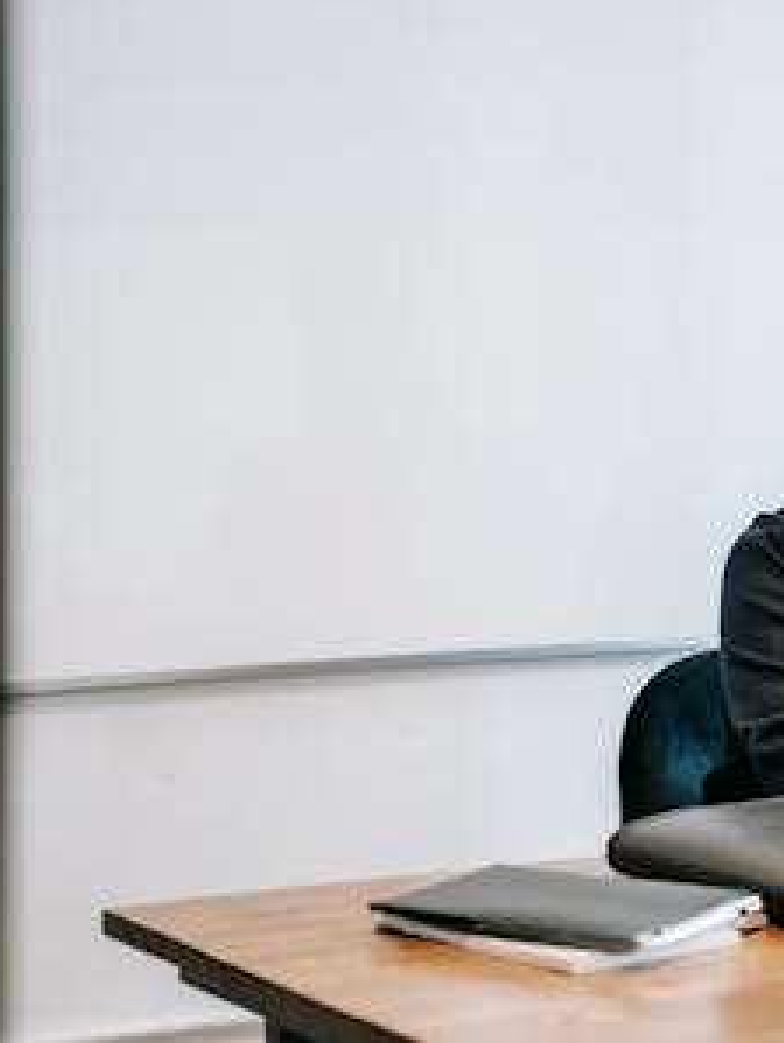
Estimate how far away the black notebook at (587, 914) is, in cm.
208.4
